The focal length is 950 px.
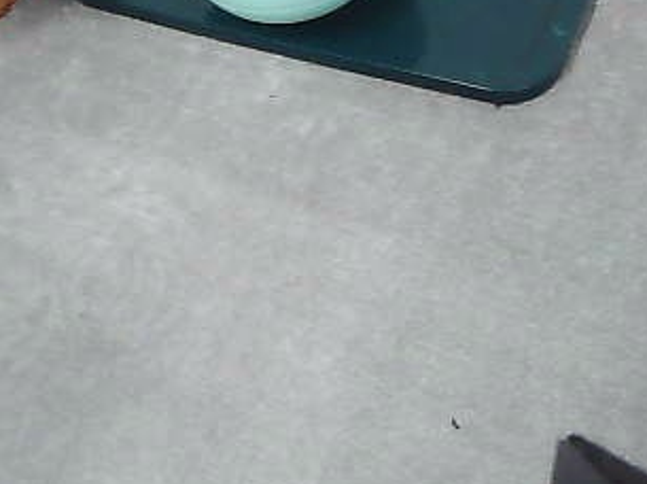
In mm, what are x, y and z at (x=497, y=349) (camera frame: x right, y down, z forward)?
(67, 42, 383)

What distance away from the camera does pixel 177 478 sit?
0.371 meters

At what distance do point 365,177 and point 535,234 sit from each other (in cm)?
7.6

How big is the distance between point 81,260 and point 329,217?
0.374 ft

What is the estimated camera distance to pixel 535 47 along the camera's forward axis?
0.448 m

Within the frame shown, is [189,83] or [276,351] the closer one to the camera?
[276,351]

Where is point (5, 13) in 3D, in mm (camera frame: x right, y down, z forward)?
(-174, -126, 509)

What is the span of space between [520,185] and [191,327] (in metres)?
0.151

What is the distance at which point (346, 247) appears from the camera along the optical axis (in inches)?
16.27

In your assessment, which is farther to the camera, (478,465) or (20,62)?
(20,62)

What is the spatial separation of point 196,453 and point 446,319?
0.113 metres

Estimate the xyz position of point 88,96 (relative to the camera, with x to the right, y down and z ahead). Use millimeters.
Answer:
(-119, -74, 474)

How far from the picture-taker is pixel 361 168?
433mm

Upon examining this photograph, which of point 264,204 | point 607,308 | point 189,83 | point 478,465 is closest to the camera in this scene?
point 478,465

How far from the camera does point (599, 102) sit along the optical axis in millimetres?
434

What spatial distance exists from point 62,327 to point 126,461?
0.229 ft

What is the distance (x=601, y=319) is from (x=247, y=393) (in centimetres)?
14.0

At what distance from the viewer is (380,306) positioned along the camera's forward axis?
39.8 cm

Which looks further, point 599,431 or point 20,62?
point 20,62

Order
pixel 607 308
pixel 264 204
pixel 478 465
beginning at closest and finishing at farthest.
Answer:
pixel 478 465 → pixel 607 308 → pixel 264 204

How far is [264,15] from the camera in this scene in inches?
17.81

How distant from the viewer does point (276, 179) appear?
0.435 metres

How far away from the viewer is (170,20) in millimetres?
490
